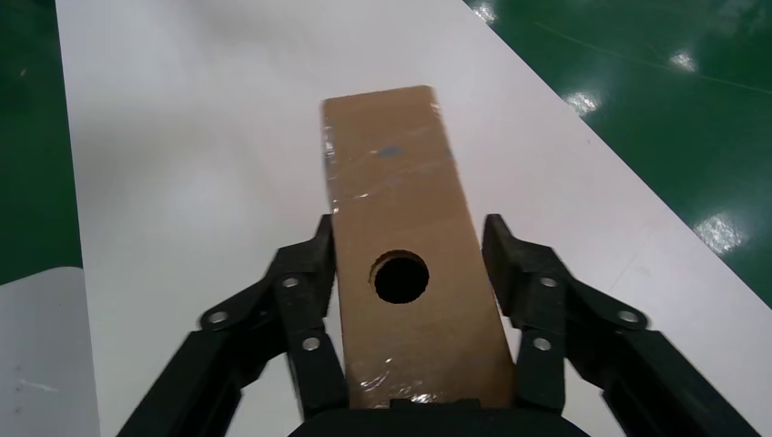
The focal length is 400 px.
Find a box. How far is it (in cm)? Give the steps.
Location: (406, 246)
Edges: (337, 262), (478, 244)
Size in the image = √((478 − 337)² + (262 − 244)²) = 142 px
Actual size ≈ 4.9 cm
Distance from the camera = focal length × actual size ÷ size in the image = 400 × 4.9 ÷ 142 = 13.8 cm
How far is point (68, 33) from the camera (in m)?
0.59
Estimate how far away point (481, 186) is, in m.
0.43
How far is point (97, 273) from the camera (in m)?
0.40
